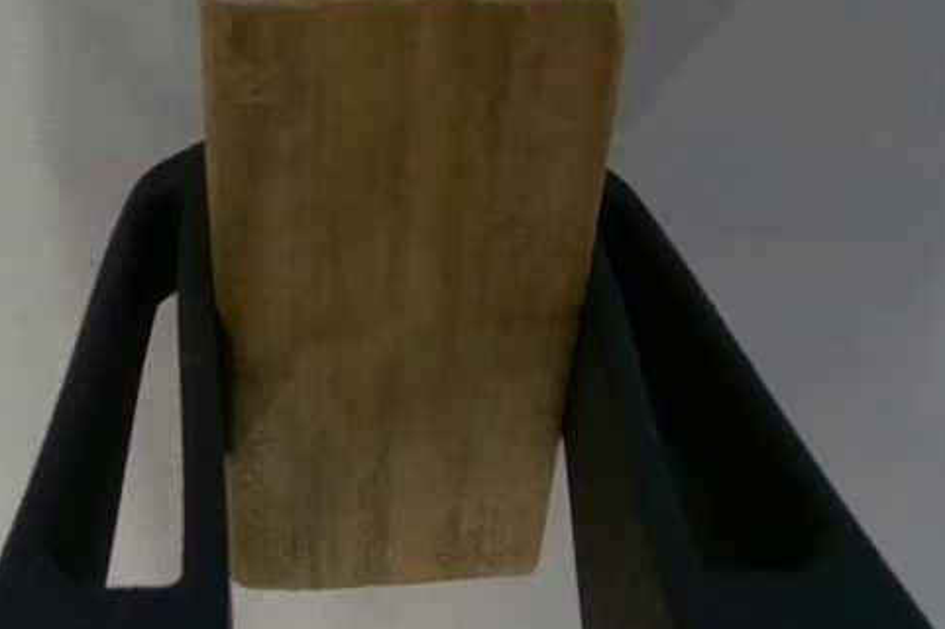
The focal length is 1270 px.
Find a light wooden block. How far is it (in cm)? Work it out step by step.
Position in the image: (397, 305)
Edges: (210, 222), (599, 203)
Size in pixels = sqrt((599 - 210)^2 + (222 - 203)^2) = 389 px
Real size: about 2.8 cm
Depth = focal length * real size / size in pixels = 1270 * 2.8 / 389 = 9.1 cm
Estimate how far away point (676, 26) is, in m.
0.118
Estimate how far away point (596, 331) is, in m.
0.095
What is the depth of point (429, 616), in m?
0.161
